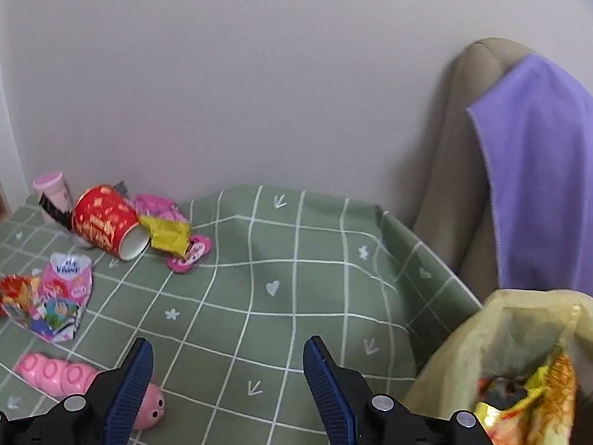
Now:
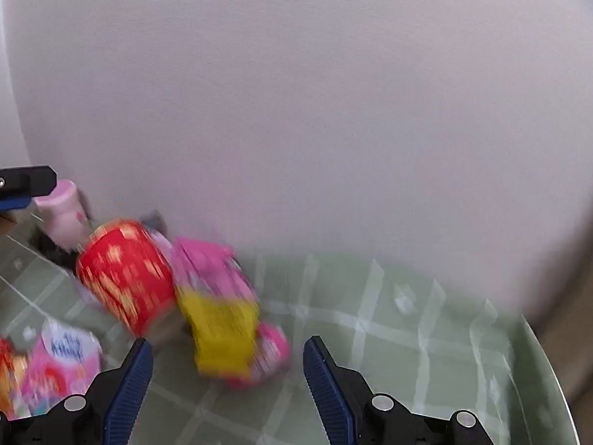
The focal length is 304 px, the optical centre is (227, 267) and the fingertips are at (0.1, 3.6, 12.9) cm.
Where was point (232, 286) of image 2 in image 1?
[175, 219]
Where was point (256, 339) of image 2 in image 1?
[189, 242]
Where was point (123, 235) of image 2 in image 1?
[102, 192]
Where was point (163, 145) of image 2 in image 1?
[123, 135]
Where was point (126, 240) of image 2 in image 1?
[104, 194]
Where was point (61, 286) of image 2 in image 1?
[57, 240]
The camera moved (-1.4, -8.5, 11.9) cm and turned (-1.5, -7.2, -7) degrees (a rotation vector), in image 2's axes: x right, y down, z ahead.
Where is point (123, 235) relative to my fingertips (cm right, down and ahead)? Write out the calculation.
In image 1: (102, 192)
Lens distortion: too large to triangulate
Depth by eye ≈ 20.8 cm
Right of the camera ≈ -7.5 cm
Down from the camera ≈ -2.3 cm
From the fingertips = (right, down, depth) - fingertips = (-7.5, -2.3, 20.8) - (0.1, 3.6, 12.9) = (-7.6, -5.9, 7.9) cm
If I closed now, would that point be between the fingertips? no
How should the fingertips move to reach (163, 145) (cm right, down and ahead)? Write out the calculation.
In image 1: (123, 135)
Lens distortion: too large to triangulate
Depth by eye ≈ 25.2 cm
Right of the camera ≈ -5.8 cm
Down from the camera ≈ -10.9 cm
From the fingertips = (right, down, depth) - fingertips = (-5.8, -10.9, 25.2) - (0.1, 3.6, 12.9) = (-5.9, -14.5, 12.3) cm
If I closed now, would that point be between the fingertips? no
